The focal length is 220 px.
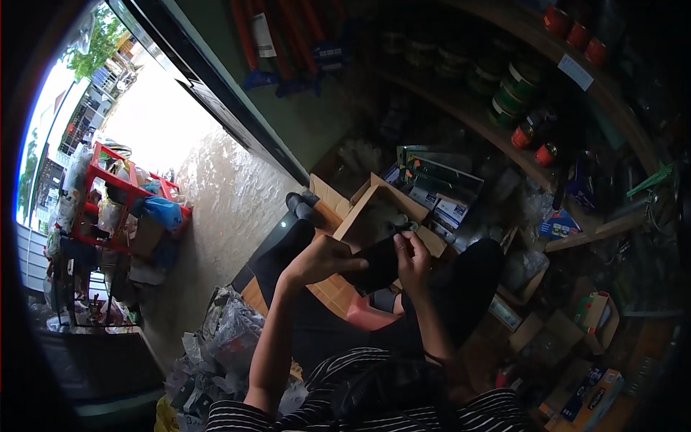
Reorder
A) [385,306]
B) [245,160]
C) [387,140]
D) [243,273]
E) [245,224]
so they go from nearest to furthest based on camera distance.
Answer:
[385,306], [387,140], [243,273], [245,224], [245,160]

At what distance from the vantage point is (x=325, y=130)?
32.88 inches

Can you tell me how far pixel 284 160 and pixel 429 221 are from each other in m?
0.68

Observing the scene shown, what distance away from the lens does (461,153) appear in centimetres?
78.7

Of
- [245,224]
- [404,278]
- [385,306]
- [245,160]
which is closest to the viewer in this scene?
[404,278]

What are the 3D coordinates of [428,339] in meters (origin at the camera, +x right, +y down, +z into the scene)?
(0.141, 0.235, 0.380)

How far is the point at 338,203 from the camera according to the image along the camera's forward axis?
93.3 centimetres

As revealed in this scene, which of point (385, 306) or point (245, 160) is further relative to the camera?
point (245, 160)

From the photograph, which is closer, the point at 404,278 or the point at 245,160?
the point at 404,278

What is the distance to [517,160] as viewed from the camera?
0.52 m

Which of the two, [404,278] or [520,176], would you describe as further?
[520,176]

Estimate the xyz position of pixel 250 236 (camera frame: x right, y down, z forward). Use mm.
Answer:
(-627, 88, 1194)

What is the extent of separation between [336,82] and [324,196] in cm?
51.2

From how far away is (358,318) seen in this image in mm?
574

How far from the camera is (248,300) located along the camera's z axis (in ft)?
3.48

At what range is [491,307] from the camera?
772mm

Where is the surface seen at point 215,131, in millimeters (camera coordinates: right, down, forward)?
(-1212, -775, 1497)

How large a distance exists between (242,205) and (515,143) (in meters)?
1.43

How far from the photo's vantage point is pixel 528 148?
1.551 ft

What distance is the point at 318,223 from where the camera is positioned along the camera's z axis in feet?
3.51

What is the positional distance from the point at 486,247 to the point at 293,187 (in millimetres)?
1050

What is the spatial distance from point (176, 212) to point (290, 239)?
0.84 metres

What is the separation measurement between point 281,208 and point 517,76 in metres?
1.23
